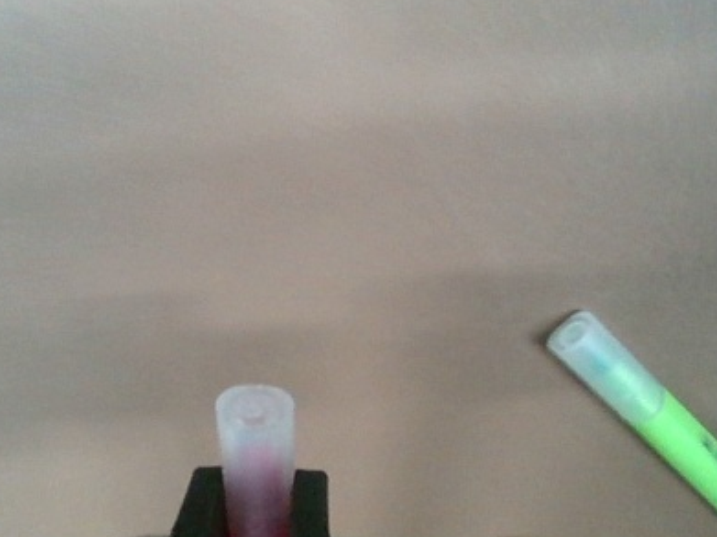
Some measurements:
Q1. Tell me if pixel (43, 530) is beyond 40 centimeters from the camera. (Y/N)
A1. N

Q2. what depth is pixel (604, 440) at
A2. Somewhere near 23.7 centimeters.

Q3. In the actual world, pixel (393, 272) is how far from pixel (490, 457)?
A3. Roughly 7.5 centimeters in a straight line.

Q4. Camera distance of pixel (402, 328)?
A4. I'd say 22.0 centimeters.

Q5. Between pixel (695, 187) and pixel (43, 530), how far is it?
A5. ~24.7 centimeters

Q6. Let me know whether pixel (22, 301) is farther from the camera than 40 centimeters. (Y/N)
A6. N

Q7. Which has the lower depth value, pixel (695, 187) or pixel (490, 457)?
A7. Pixel (695, 187), by the look of it.

